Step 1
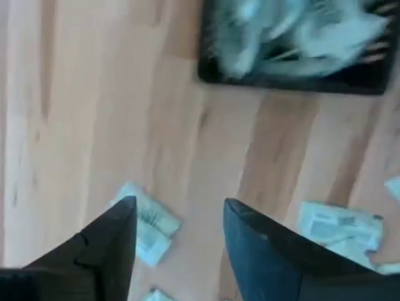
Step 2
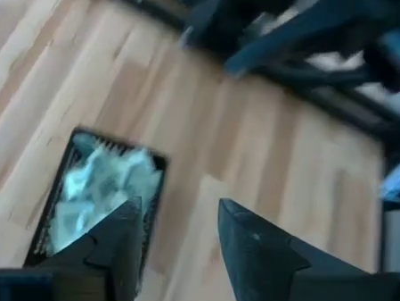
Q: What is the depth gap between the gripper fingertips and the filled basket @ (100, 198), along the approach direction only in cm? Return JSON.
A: {"value_cm": 16}
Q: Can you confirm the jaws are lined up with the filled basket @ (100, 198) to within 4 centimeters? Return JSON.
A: {"value": false}
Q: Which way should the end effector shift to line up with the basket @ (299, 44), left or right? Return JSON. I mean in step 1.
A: {"value": "right"}
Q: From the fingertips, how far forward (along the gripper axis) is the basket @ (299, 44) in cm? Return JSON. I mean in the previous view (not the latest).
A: {"value_cm": 9}
